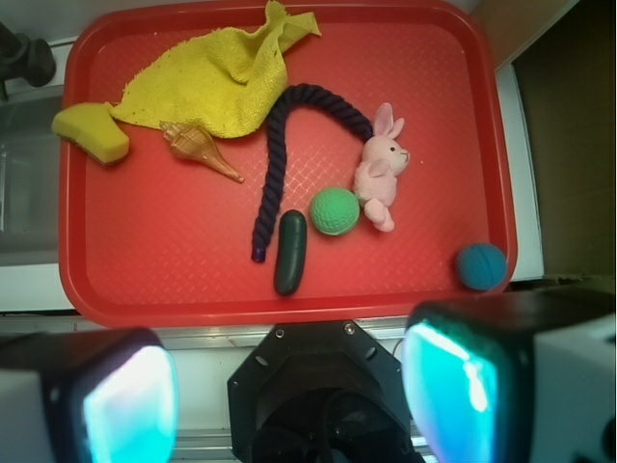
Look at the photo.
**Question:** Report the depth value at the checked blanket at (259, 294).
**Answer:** I can't see the checked blanket here.

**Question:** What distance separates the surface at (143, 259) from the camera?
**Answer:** 28.0 centimeters.

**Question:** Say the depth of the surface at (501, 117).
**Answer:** 29.6 centimeters.

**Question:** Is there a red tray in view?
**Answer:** Yep.

